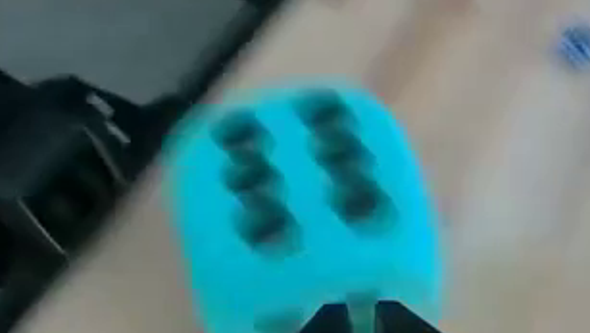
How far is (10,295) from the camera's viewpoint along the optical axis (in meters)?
0.269

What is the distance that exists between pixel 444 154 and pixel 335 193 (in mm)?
122

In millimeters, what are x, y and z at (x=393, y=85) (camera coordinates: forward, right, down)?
(328, 51, -41)

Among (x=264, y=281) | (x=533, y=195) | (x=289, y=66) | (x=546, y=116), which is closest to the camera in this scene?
(x=264, y=281)

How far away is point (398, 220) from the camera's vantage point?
0.604 feet

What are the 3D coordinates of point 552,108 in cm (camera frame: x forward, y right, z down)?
(30.8, 12.7, -2.8)

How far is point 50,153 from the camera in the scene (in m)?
0.249

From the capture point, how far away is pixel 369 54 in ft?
1.128

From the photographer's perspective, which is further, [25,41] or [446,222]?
[25,41]

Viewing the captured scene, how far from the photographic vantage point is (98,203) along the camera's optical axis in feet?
0.897

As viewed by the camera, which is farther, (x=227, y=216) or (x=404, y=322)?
(x=227, y=216)

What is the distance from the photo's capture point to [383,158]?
198 millimetres

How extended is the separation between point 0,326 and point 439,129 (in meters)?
0.217

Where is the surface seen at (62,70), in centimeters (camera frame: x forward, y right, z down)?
(168.5, -60.7, -24.8)

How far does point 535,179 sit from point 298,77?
132 millimetres

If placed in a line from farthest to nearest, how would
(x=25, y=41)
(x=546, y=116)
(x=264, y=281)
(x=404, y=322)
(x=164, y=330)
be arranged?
(x=25, y=41), (x=546, y=116), (x=164, y=330), (x=264, y=281), (x=404, y=322)

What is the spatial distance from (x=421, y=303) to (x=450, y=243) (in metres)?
0.066

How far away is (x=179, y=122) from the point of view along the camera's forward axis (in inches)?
12.80

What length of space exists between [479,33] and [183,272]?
0.205 m

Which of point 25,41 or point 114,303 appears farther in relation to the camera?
point 25,41

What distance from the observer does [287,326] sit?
19.0cm

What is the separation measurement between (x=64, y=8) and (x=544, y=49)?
1748 mm

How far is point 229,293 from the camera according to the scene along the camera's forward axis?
18.0 centimetres
